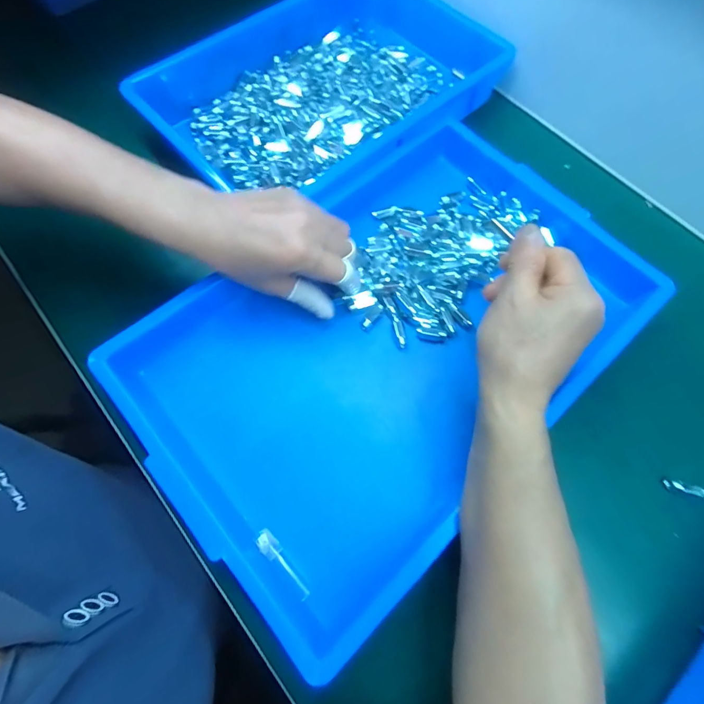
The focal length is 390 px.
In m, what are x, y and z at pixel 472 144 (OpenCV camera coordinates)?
(0.132, -0.227, 0.400)

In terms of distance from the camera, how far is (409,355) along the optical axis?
1.176 ft

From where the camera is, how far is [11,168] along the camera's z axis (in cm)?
28.2

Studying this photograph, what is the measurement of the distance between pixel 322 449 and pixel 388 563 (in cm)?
10.5

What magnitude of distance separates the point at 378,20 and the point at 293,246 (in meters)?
0.45

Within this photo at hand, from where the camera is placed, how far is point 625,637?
29.3 centimetres

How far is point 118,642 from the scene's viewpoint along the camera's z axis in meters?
0.23

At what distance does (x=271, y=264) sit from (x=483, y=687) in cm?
29.9

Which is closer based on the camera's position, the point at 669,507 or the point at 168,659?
the point at 168,659

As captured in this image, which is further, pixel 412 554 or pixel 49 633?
pixel 412 554

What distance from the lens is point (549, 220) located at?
0.37 metres

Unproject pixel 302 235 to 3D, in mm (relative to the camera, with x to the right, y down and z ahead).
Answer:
(-36, -89, 291)

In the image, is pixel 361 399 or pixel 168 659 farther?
pixel 361 399

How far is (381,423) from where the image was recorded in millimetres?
340

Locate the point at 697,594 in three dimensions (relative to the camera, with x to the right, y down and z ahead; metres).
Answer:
(0.267, 0.186, 0.286)

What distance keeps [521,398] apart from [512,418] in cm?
1.4

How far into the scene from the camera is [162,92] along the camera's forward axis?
1.448ft

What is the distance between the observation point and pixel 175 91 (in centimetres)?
44.5

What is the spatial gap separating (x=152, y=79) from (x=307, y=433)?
0.42 metres

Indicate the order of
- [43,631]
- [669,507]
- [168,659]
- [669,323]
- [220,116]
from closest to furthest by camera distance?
[43,631] < [168,659] < [669,507] < [669,323] < [220,116]

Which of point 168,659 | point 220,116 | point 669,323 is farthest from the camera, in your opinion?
point 220,116

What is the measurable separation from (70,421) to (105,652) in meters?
0.38

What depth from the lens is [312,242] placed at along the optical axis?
296 mm
